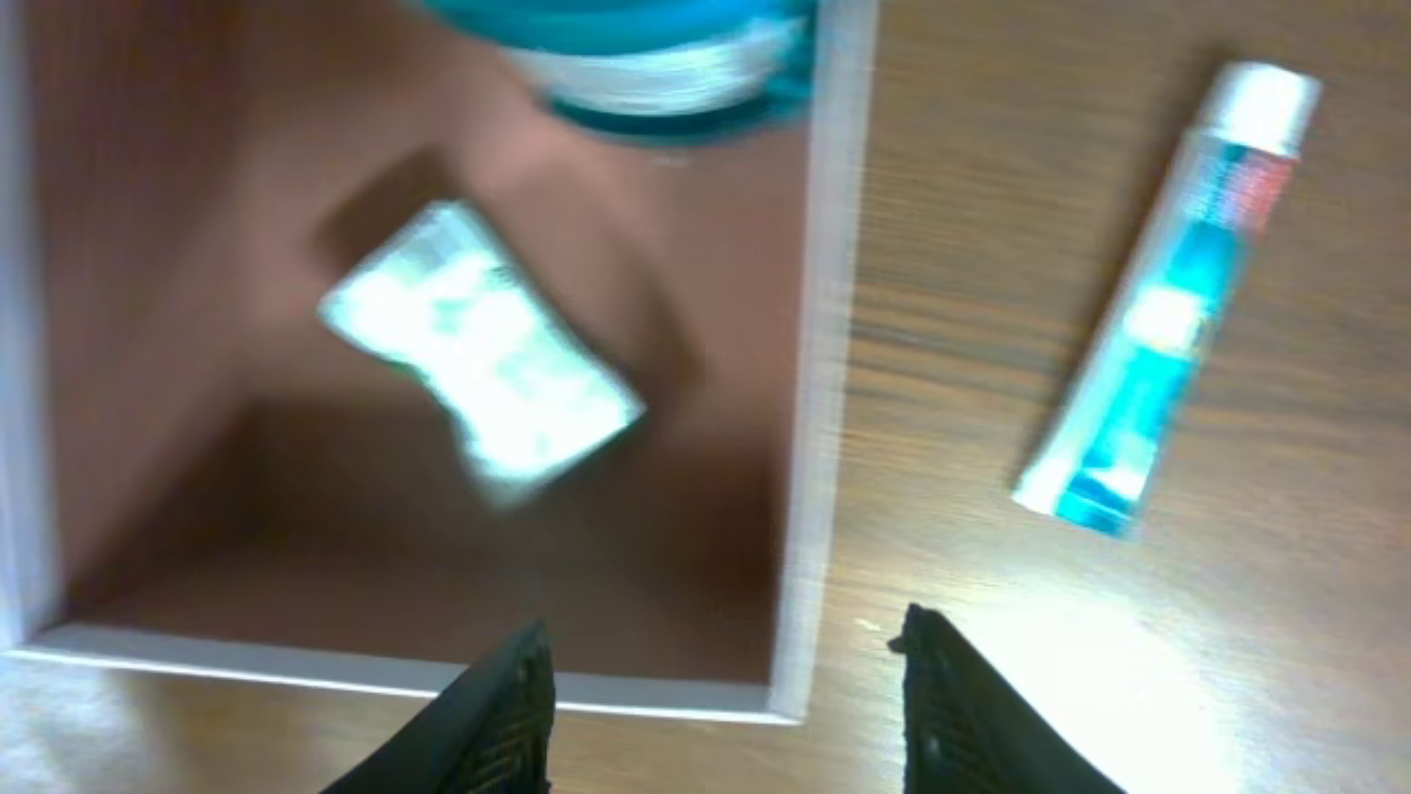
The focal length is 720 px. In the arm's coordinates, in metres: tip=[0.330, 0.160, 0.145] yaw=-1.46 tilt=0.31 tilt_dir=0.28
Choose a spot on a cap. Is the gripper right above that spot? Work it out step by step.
Cap: at (1262, 100)
Where the gripper would land: (725, 444)
Gap right in the image ≈ 0.156 m
Gap up in the image ≈ 0.107 m
Image right, in the arm's axes = (cos(yaw), sin(yaw)) = (cos(-1.46), sin(-1.46)) = (0.111, -0.994)
Image up, in the arm's axes = (-sin(yaw), cos(yaw)) = (0.994, 0.111)
Move = gap right × image right + gap up × image up = 0.156 × (0.111, -0.994) + 0.107 × (0.994, 0.111) = (0.124, -0.143) m
Target = tip + move = (0.330, 0.160) + (0.124, -0.143) = (0.454, 0.017) m
Distance to move = √(0.124² + (-0.143)²) = 0.189 m
Lined up (within 0.02 m)? 0.189 ≥ 0.02, so no
